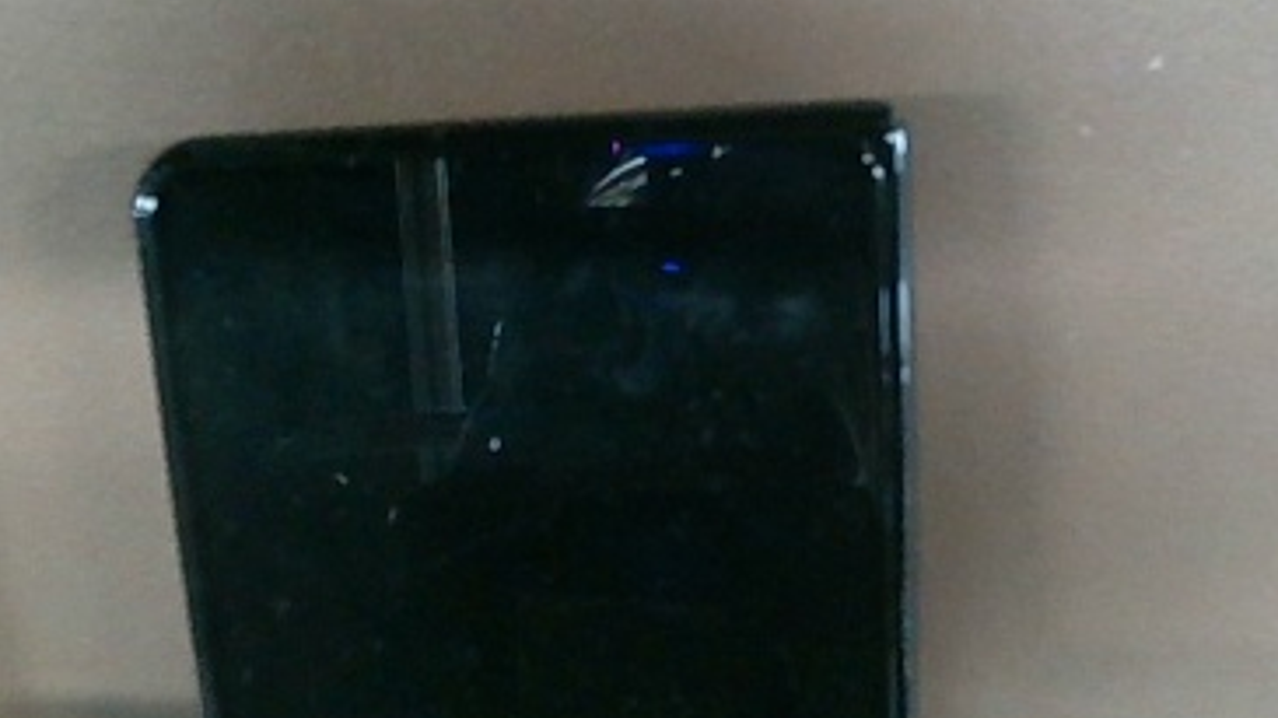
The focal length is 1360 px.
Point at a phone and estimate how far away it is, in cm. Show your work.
Pixel: (537, 401)
Opposite edges: (198, 644), (906, 630)
Apparent size = √((906 − 198)² + (644 − 630)²) = 708 px
Physical size ≈ 6.6 cm
Depth = focal length × physical size ÷ apparent size = 1360 × 6.6 ÷ 708 = 12.7 cm
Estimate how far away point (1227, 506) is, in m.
0.14
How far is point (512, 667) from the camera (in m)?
0.13
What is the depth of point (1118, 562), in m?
0.14
